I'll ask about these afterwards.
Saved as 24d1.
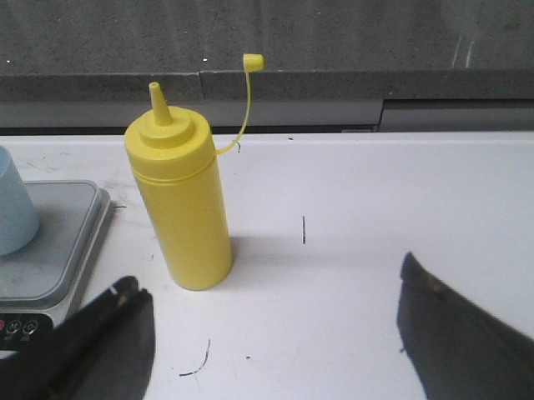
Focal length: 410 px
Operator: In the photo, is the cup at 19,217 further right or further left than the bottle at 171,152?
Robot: left
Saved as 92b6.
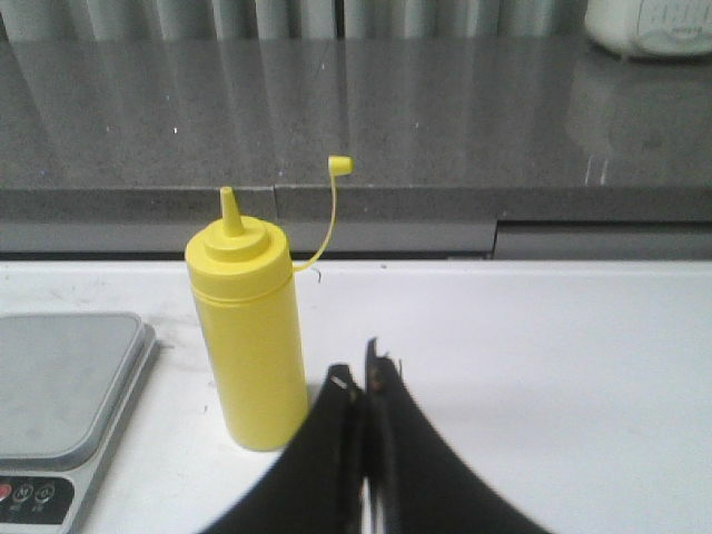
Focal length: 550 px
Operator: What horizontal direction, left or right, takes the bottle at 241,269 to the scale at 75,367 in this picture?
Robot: left
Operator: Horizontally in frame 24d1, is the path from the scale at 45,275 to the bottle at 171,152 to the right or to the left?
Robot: right
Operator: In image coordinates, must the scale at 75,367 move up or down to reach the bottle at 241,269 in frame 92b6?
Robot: up
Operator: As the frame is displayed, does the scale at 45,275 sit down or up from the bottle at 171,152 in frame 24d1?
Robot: down
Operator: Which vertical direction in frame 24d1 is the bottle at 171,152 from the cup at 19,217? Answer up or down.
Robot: up
